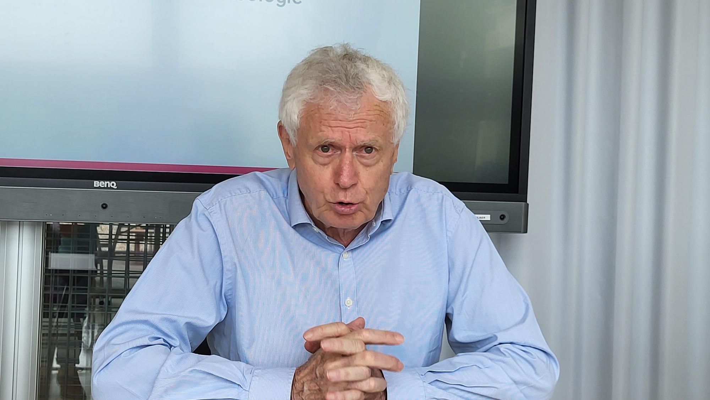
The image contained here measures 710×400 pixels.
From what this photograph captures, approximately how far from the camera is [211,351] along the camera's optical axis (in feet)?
4.81

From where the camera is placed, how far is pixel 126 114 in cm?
184

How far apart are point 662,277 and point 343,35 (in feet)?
4.49

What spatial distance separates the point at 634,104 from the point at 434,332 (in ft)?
4.13

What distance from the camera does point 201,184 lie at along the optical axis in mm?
1854

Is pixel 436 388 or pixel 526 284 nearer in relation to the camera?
pixel 436 388

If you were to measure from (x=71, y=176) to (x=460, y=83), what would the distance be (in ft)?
4.05

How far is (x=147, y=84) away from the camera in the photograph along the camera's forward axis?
184 centimetres

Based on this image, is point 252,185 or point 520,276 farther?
point 520,276

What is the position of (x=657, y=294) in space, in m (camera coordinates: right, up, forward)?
(1.07, -0.33, 2.16)

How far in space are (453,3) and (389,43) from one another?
0.82 feet

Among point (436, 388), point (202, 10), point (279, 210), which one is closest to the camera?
point (436, 388)

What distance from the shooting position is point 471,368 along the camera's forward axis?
1.17 m

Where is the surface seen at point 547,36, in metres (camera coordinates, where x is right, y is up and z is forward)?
(0.67, 0.57, 2.14)

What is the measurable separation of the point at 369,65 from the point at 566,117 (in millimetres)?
1141

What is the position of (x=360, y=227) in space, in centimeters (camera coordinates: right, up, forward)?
(1, -6, 138)

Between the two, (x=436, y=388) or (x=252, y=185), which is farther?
(x=252, y=185)

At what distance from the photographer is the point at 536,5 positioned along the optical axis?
2100 millimetres

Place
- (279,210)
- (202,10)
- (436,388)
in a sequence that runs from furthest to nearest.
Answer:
(202,10)
(279,210)
(436,388)

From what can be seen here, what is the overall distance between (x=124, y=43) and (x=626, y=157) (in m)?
1.69

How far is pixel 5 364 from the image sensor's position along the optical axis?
1938 mm

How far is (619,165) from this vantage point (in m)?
2.14

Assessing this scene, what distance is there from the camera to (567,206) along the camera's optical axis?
216 centimetres
